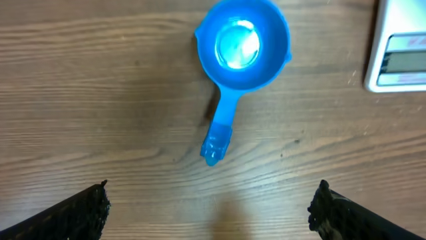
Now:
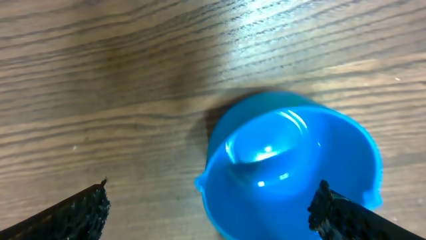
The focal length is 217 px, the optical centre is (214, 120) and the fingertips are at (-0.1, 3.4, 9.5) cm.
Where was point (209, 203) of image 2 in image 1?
[201, 51]
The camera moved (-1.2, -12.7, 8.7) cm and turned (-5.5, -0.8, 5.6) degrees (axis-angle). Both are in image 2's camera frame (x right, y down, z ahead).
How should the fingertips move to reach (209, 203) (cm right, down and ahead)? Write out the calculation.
Same point in image 1: (201, 51)
Lens distortion: small
With the camera's turn undone = (201, 51) rotated by (5.5, 0.8, -5.6) degrees = (196, 29)
Disparity in y = 29 - 203 = -174 px
Pixels from centre = 29 - 120 = -91 px
Depth = (focal length · move down - pixels from centre · move ahead) / disparity = (217 · (-12.7) - (-91) · 8.7) / (-174) = (-2755.9 - (-791.7)) / (-174) = -1964.2 / (-174) = 11.3 cm
Right of the camera = (x - centre x) · depth / focal length = (209 - 214) · 11.3 / 217 = -0.3 cm
Down from the camera = (y - centre y) · depth / focal length = (203 - 120) · 11.3 / 217 = 4.3 cm
From the fingertips = (right, down, depth) - fingertips = (-0.3, 4.3, 11.3) - (-0.1, 3.4, 9.5) = (-0.2, 0.9, 1.8) cm
Would closing now pinch that exact spot? maybe
